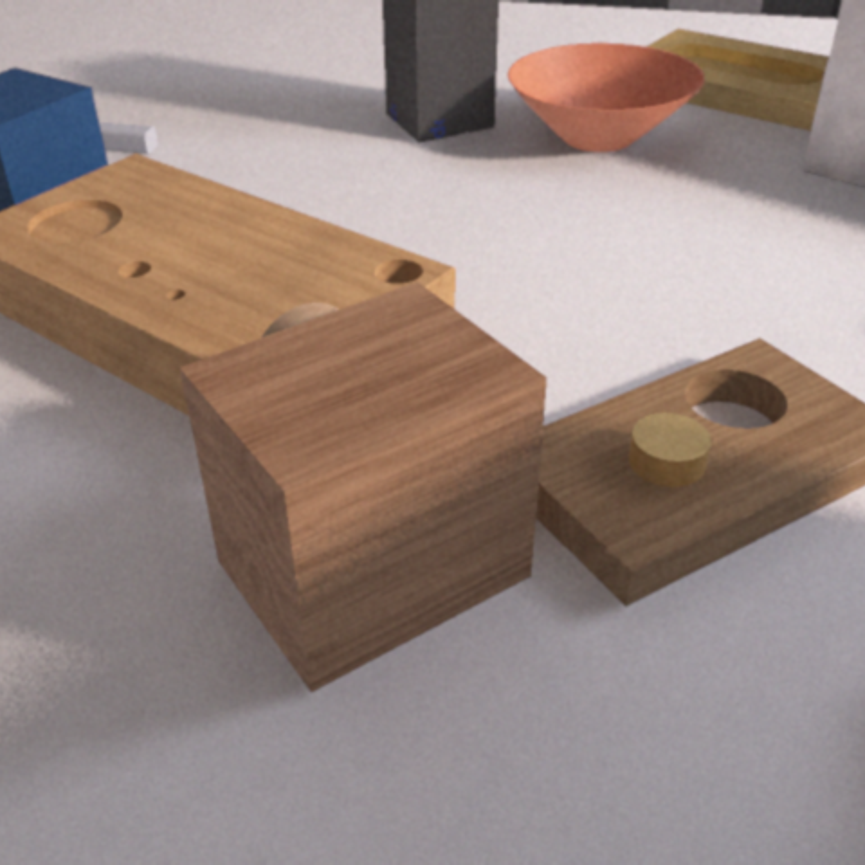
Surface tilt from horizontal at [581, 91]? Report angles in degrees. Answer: approximately 46°
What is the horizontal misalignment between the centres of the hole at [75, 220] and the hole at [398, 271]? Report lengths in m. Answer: approximately 0.15 m
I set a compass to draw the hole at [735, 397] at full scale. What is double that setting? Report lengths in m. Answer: approximately 0.03 m
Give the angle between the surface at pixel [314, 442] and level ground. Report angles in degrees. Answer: approximately 0°
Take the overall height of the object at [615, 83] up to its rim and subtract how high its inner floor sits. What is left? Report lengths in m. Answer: approximately 0.03 m
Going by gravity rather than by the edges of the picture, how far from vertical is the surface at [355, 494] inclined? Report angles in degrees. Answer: approximately 0°
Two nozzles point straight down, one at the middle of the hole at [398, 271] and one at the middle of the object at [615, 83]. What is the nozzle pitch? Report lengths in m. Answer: approximately 0.22 m
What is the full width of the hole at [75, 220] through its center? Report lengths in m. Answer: approximately 0.04 m
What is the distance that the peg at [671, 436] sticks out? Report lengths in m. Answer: approximately 0.01 m
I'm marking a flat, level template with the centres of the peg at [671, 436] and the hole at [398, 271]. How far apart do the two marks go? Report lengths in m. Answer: approximately 0.13 m
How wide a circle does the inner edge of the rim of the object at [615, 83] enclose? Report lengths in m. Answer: approximately 0.10 m
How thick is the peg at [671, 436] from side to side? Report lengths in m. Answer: approximately 0.02 m
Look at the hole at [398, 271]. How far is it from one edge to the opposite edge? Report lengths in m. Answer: approximately 0.02 m
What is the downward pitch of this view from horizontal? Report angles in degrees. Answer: approximately 39°
